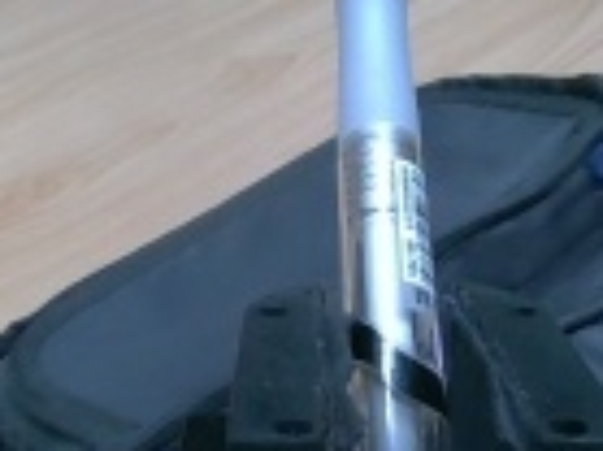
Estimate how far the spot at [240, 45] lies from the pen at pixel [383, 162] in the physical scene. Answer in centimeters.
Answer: around 31.6 centimetres
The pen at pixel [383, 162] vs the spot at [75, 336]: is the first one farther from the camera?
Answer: nope
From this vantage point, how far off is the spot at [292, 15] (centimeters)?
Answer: around 44.8 centimetres
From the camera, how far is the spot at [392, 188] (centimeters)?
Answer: around 12.1 centimetres
